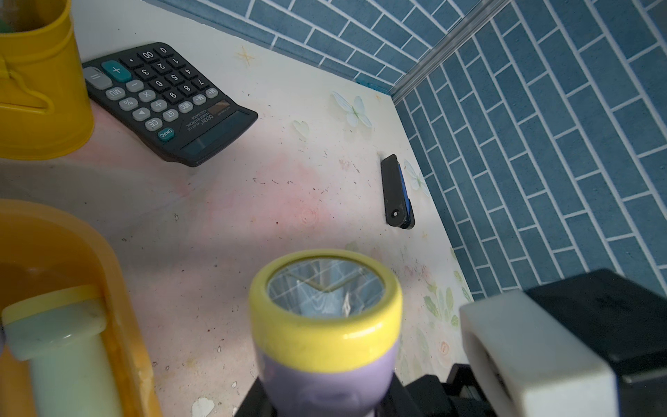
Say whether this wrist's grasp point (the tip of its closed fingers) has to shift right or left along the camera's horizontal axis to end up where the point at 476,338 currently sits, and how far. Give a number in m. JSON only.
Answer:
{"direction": "right", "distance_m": 0.047}

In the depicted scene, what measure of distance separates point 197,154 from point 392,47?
1.776ft

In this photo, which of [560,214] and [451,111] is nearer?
[560,214]

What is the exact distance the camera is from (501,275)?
0.600m

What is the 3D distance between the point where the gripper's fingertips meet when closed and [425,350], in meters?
0.404

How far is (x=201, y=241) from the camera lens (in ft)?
0.829

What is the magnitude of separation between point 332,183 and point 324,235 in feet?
0.318

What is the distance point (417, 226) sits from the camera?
54.0 centimetres

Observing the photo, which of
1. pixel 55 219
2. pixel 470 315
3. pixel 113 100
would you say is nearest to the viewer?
pixel 470 315

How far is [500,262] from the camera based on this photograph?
59.6 cm

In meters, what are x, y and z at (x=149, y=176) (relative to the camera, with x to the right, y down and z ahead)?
(-0.183, -0.046, 0.242)

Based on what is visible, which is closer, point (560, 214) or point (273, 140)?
point (273, 140)

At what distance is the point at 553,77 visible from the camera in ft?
1.565

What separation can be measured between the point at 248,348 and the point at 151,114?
0.249 m

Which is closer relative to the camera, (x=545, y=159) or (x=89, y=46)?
(x=89, y=46)

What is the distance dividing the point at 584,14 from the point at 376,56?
38.2cm

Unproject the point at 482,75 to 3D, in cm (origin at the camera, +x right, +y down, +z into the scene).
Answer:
(37.8, -33.5, 56.5)

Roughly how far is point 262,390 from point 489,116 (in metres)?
0.708

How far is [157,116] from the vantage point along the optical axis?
0.244 metres

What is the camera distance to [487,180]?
0.586m

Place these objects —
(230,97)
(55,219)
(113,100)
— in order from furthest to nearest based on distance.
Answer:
1. (230,97)
2. (113,100)
3. (55,219)

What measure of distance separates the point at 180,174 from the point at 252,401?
258 mm

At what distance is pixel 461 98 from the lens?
1.980 feet

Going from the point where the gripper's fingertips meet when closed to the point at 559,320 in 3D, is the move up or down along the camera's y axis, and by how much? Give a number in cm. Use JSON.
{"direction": "up", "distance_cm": 2.5}

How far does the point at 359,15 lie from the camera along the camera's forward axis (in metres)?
0.455

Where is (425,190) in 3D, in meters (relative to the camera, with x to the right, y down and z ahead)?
(0.266, -0.082, 0.625)

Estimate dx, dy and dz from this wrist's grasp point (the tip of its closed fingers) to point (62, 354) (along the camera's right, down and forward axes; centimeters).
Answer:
(-16.8, 2.7, 5.3)
